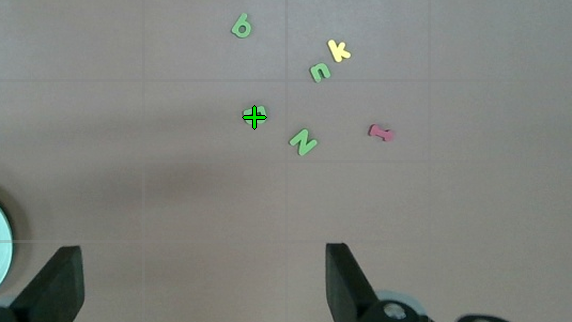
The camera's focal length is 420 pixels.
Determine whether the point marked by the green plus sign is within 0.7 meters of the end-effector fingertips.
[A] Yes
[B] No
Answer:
A
